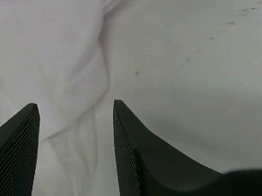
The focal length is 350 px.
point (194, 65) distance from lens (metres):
0.193
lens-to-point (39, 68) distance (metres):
0.234
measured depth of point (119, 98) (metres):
0.213
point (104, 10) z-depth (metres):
0.210
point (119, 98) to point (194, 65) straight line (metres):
0.048
